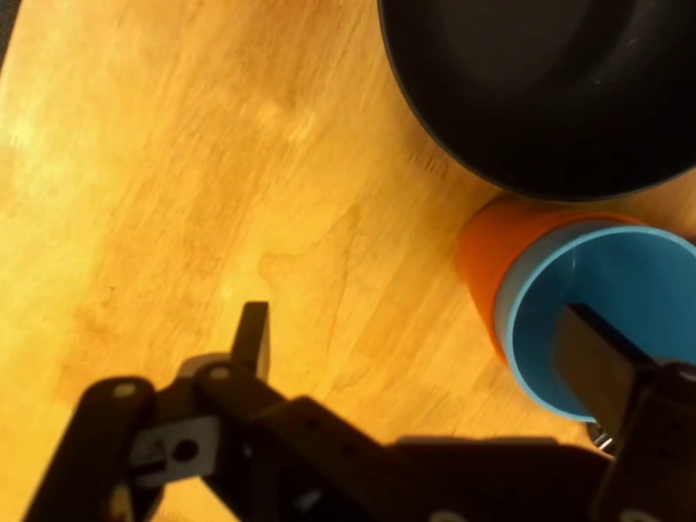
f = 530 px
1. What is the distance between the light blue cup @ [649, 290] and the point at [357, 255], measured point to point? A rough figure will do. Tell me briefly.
14 cm
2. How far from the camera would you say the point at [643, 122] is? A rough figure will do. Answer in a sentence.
Its depth is about 25 cm.
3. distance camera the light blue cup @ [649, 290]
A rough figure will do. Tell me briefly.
Around 23 cm.
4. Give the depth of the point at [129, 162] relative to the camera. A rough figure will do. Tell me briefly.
Approximately 27 cm.
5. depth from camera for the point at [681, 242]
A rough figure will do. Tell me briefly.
Somewhere near 19 cm.
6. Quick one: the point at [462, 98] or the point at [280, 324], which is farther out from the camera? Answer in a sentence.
The farther one is the point at [280, 324].
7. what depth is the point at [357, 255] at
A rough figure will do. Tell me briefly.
Close to 29 cm.
